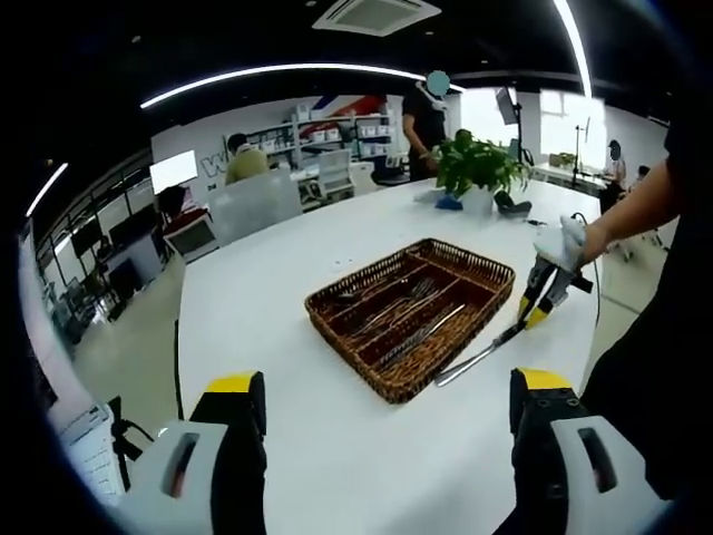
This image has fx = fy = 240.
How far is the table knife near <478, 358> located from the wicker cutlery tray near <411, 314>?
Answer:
~129mm
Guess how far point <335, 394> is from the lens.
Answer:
~300mm
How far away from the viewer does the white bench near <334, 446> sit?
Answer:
~230mm
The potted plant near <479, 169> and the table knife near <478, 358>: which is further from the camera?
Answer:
The potted plant
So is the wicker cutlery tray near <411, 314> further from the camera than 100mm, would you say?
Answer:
Yep
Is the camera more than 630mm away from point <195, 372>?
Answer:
Nope
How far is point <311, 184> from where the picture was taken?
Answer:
~2874mm
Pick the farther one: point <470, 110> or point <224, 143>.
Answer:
Point <470, 110>
